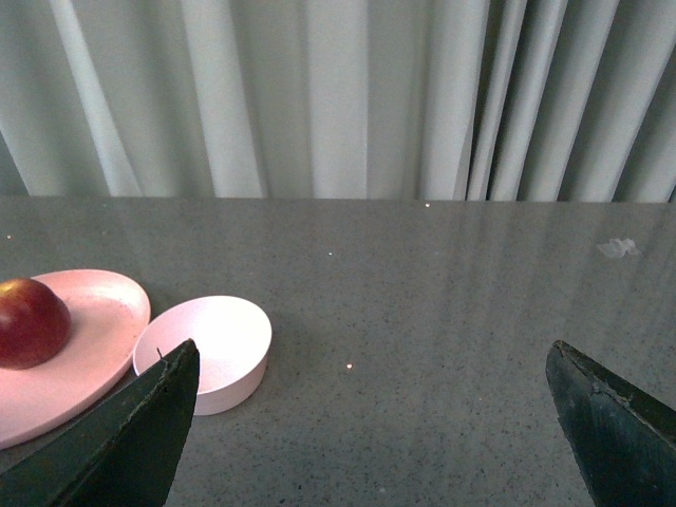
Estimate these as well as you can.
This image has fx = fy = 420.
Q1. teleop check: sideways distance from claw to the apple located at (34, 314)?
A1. Left 29.0 centimeters.

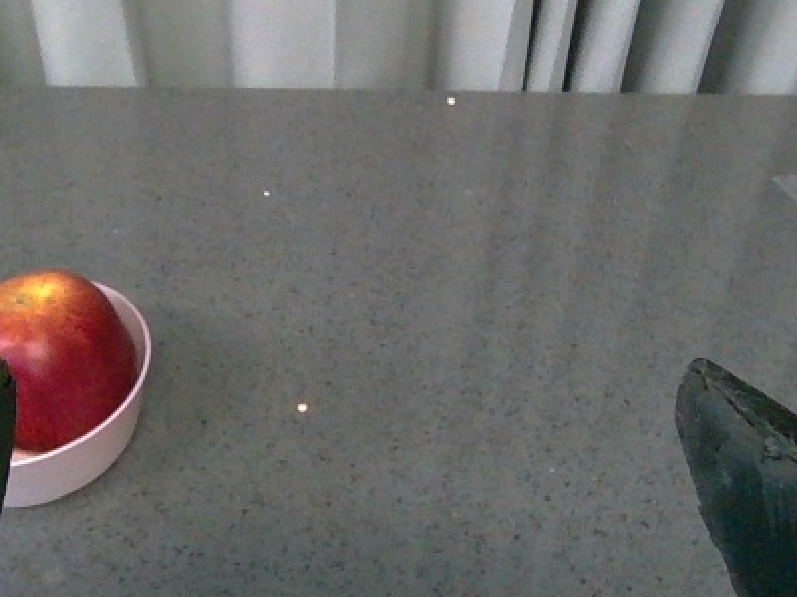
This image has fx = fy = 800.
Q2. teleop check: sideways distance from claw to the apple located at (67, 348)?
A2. Left 9.9 centimeters.

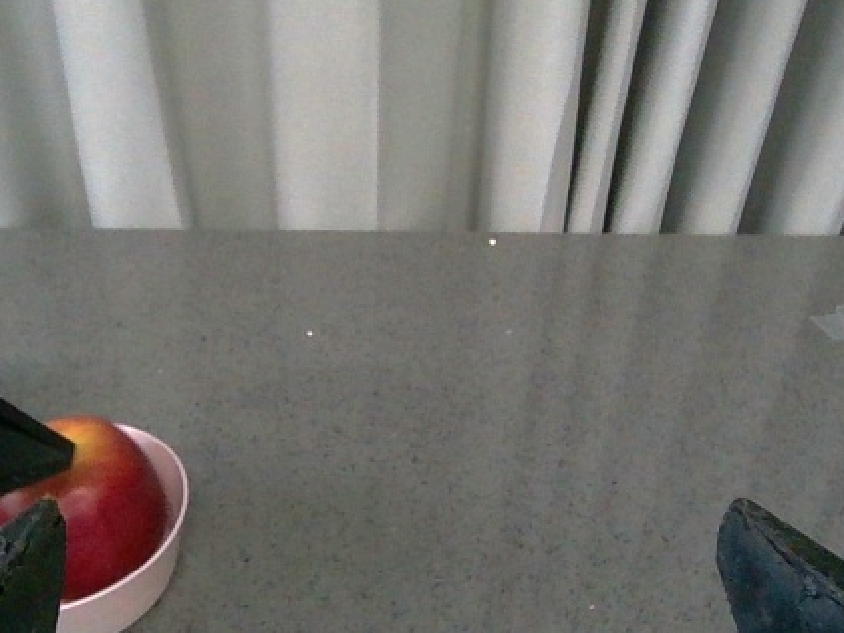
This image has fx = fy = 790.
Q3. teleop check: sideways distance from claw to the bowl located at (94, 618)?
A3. Left 10.9 centimeters.

